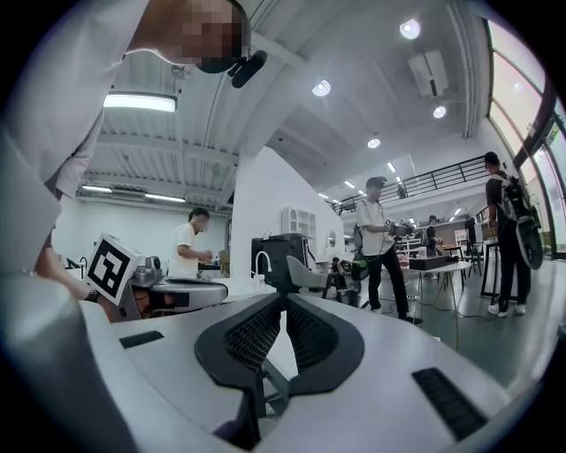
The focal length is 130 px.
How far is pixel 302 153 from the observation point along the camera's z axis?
18.832 ft

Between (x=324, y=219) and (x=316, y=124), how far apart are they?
370.5 cm

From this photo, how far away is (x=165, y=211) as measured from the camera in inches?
143.16

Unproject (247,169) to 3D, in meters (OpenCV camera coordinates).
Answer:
(-0.581, -0.912, 1.963)

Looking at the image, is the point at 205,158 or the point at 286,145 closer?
the point at 205,158

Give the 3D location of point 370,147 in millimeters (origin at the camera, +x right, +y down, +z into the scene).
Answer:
(3317, -3090, 4171)

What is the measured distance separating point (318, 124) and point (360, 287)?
544.7 centimetres

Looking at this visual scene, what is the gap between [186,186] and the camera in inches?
120.06

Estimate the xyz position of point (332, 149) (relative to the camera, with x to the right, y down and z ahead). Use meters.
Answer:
(2.200, -3.591, 5.417)

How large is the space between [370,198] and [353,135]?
16.524 ft

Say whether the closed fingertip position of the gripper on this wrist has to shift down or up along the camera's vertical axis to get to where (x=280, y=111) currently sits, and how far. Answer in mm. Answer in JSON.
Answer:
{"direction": "up", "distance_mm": 1350}

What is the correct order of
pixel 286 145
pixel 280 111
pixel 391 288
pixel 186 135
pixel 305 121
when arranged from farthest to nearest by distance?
pixel 286 145 > pixel 305 121 > pixel 391 288 > pixel 186 135 > pixel 280 111

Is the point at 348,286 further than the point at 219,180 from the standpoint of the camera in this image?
No

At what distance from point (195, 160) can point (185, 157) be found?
221 mm

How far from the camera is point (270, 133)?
1.51 metres

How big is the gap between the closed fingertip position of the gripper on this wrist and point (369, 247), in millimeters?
1588

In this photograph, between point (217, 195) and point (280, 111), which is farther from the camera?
point (217, 195)

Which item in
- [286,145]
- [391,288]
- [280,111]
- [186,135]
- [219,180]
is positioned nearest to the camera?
[280,111]

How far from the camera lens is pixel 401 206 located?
13.484ft

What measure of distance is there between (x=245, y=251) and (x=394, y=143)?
706.2cm

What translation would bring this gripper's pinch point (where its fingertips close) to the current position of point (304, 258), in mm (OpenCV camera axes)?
(266, 344, 1537)

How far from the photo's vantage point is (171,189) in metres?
2.88

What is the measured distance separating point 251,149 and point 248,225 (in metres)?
1.16

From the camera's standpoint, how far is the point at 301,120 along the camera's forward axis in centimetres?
410.5

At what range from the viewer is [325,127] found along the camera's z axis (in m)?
4.38

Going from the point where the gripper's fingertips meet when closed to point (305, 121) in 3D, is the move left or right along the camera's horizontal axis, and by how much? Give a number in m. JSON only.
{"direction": "right", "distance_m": 0.800}

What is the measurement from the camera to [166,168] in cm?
231.6
